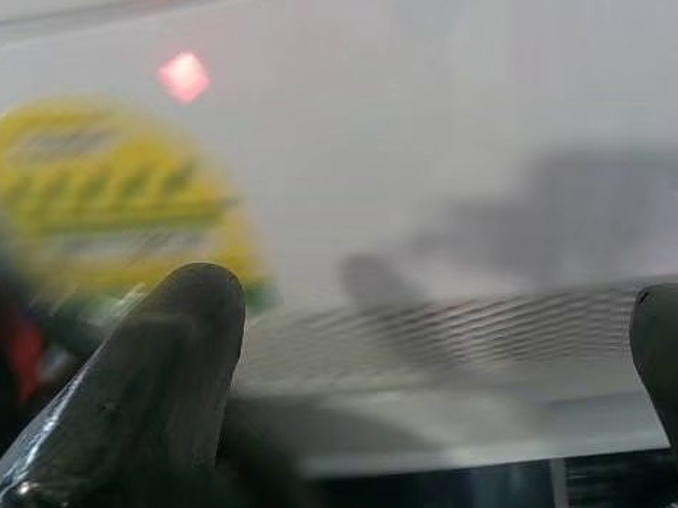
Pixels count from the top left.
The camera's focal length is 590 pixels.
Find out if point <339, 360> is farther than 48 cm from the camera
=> no
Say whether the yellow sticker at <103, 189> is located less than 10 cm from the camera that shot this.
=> no
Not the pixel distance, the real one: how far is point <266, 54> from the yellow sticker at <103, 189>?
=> My estimate is 6.3 cm.
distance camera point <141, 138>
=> The depth is 15.4 cm.
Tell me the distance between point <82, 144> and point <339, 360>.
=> approx 10.8 cm
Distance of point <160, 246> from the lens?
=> About 17.6 cm.
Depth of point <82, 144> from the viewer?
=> 15.8 cm.
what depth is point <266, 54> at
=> The depth is 13.6 cm.
